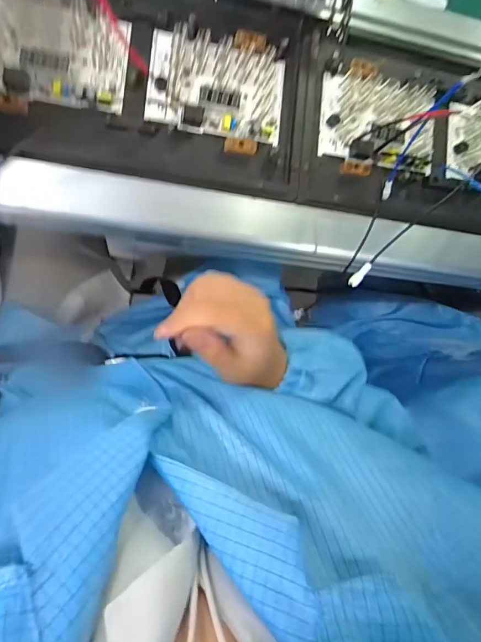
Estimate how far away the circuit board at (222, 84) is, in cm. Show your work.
Opposite edges: (149, 72), (282, 92)
Physical size ≈ 13.1 cm
Size in pixels = sqrt((282 - 149)^2 + (92 - 72)^2) = 134 px
Focal length ≈ 400 px
Distance from the camera = focal length * physical size / size in pixels = 400 * 13.1 / 134 = 39.1 cm
